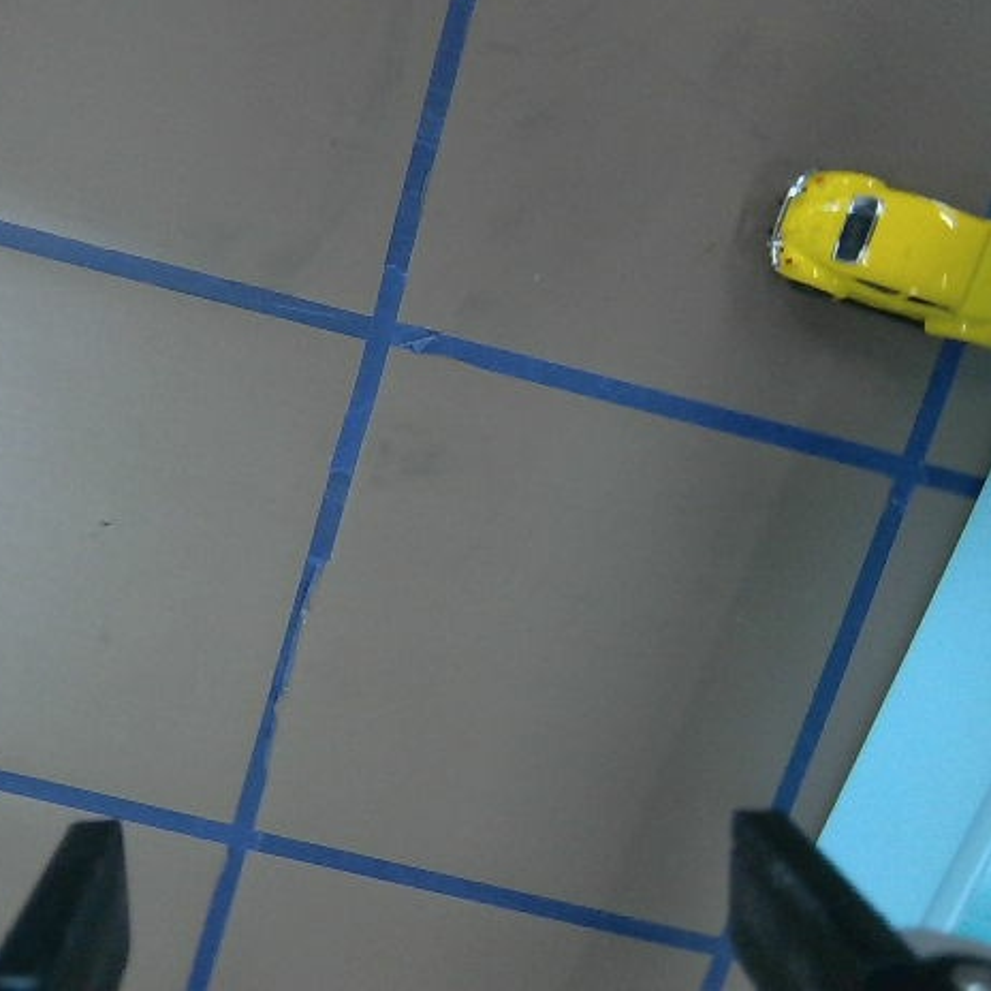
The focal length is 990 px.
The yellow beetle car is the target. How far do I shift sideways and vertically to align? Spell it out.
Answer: Eighteen centimetres right, twelve centimetres up
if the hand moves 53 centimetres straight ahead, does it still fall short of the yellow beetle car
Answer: Nope
